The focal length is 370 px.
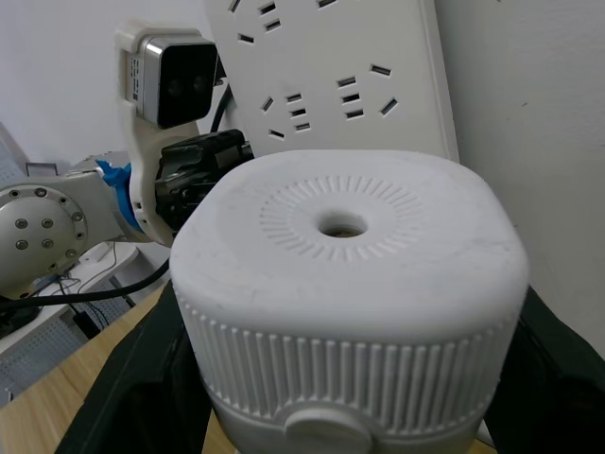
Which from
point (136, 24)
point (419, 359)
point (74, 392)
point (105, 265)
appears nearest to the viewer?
point (419, 359)

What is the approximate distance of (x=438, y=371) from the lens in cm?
5.5

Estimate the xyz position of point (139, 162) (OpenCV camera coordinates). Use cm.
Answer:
(-8.0, -3.2, 17.8)

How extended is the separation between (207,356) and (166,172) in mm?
143

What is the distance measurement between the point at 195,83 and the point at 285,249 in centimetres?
14.4

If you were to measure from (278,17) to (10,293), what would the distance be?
21.0 centimetres

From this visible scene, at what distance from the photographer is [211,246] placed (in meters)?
0.060

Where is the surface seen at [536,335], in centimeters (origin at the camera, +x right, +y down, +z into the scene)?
(4.1, 1.9, 6.4)

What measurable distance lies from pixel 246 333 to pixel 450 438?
40 mm

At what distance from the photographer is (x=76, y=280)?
83.0cm

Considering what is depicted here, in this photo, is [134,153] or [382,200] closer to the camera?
[382,200]

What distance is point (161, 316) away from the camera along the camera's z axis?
6.9 cm

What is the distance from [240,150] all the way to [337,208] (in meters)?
0.133

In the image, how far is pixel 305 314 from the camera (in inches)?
2.08

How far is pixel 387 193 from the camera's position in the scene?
0.234 ft

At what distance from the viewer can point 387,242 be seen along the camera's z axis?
61 millimetres

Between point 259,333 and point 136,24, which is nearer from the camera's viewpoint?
point 259,333

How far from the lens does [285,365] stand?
5.6 centimetres

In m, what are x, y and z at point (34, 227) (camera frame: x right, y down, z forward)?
(-0.147, -0.001, 0.198)

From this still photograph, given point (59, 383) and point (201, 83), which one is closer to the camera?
point (201, 83)

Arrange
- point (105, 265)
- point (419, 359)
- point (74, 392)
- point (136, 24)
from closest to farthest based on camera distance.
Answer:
point (419, 359)
point (136, 24)
point (74, 392)
point (105, 265)

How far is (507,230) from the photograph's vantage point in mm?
62

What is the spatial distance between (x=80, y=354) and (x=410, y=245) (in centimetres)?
60.3
